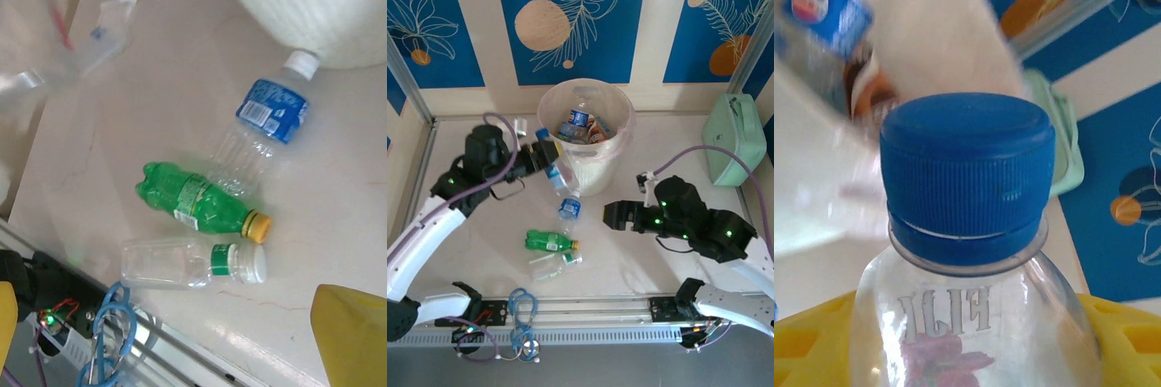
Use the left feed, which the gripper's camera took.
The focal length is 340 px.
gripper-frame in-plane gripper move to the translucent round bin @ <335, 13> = Right 13.4 cm / up 6.8 cm.
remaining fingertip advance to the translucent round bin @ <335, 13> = 22.4 cm.
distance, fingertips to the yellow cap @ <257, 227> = 26.4 cm.
